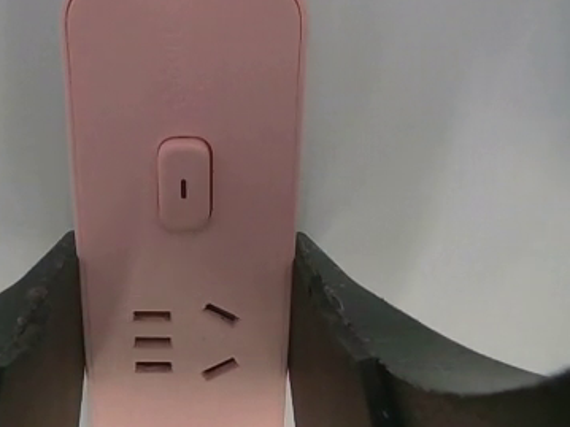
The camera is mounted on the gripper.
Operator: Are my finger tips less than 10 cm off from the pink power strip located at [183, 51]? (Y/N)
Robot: Y
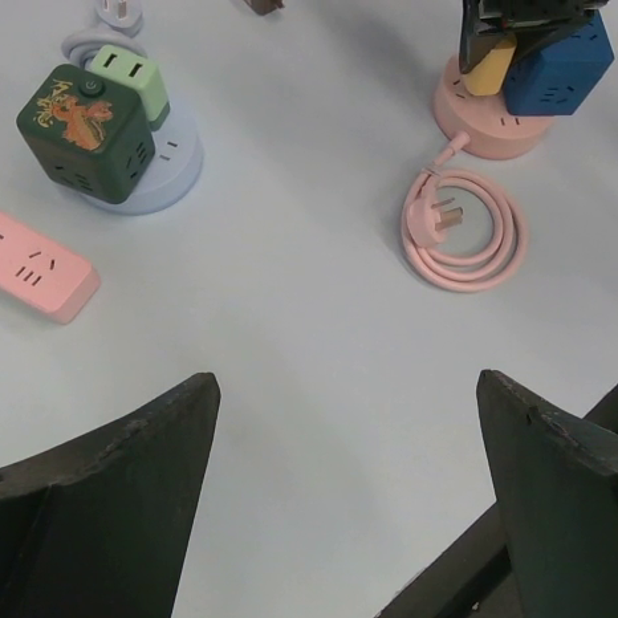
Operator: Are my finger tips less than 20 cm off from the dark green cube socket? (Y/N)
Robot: N
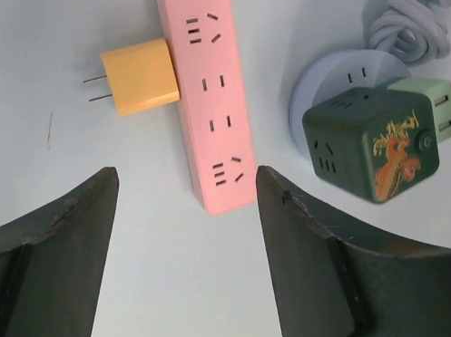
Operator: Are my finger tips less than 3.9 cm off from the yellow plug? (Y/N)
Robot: N
